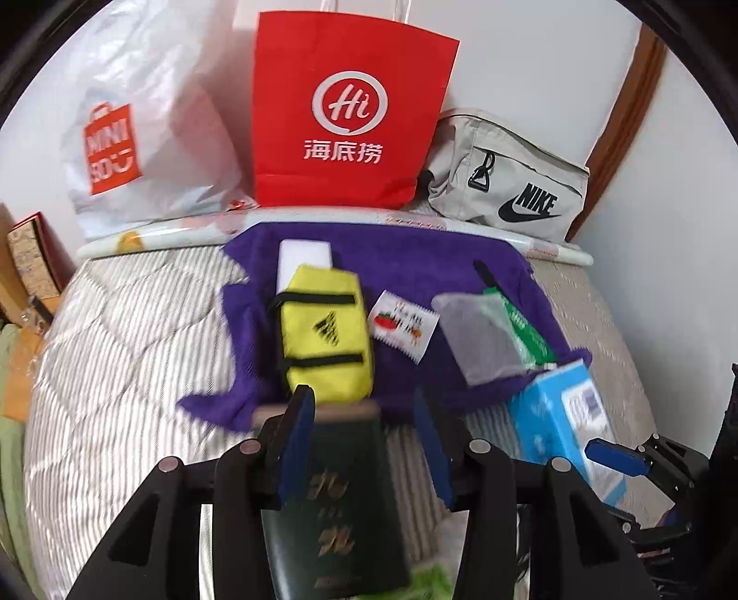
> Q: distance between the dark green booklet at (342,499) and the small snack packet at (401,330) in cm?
Close to 16.5 centimeters.
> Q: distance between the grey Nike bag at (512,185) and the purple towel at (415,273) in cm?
Close to 21.7 centimeters.
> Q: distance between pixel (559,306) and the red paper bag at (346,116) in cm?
Close to 40.3 centimeters.
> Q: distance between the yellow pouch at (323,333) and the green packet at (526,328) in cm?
Close to 23.9 centimeters.
